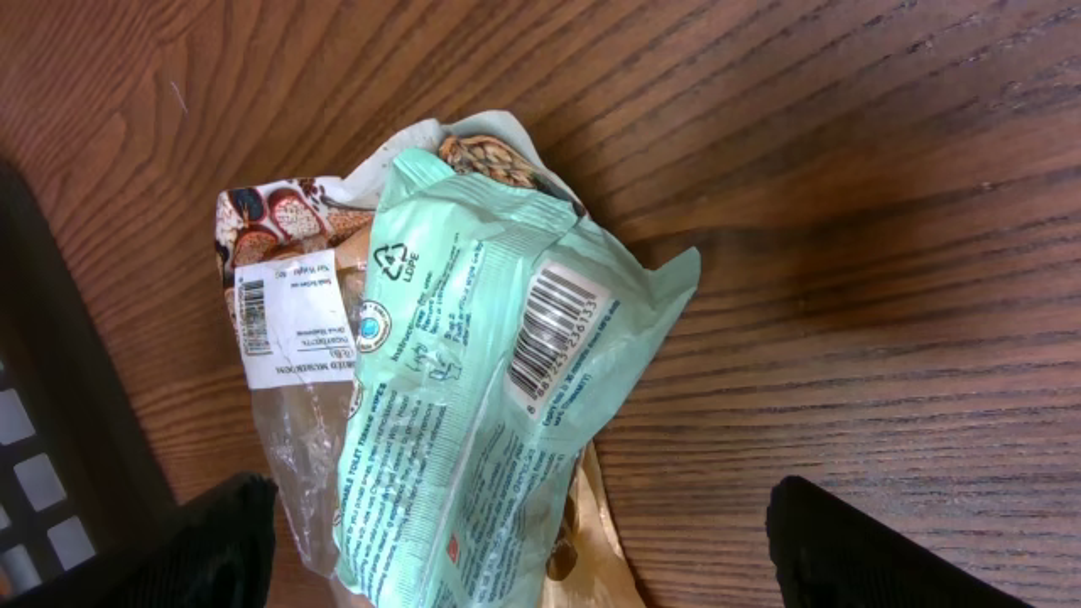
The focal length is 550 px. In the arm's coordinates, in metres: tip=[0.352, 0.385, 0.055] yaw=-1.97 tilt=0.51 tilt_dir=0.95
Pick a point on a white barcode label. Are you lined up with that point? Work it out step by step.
White barcode label: pixel (568, 298)
Where the gripper would land: (580, 447)
Gap right in the image ≈ -0.007 m
Gap up in the image ≈ 0.029 m
Image right, in the arm's axes = (cos(yaw), sin(yaw)) = (cos(-1.97), sin(-1.97)) = (-0.389, -0.921)
Image up, in the arm's axes = (-sin(yaw), cos(yaw)) = (0.921, -0.389)
Move = gap right × image right + gap up × image up = -0.007 × (-0.389, -0.921) + 0.029 × (0.921, -0.389) = (0.029, -0.005) m
Goal = tip + move = (0.352, 0.385) + (0.029, -0.005) = (0.381, 0.380) m
Length of the move = √(0.029² + (-0.005)²) = 0.029 m
Lined up (within 0.02 m)? 0.029 ≥ 0.02, so no
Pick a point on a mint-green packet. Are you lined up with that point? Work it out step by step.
Mint-green packet: pixel (519, 314)
Where the gripper would land: (580, 447)
Gap right in the image ≈ -0.018 m
Gap up in the image ≈ 0.024 m
Image right, in the arm's axes = (cos(yaw), sin(yaw)) = (cos(-1.97), sin(-1.97)) = (-0.389, -0.921)
Image up, in the arm's axes = (-sin(yaw), cos(yaw)) = (0.921, -0.389)
Move = gap right × image right + gap up × image up = -0.018 × (-0.389, -0.921) + 0.024 × (0.921, -0.389) = (0.029, 0.007) m
Goal = tip + move = (0.352, 0.385) + (0.029, 0.007) = (0.381, 0.392) m
Length of the move = √(0.029² + 0.007²) = 0.030 m
Lined up (within 0.02 m)? 0.030 ≥ 0.02, so no
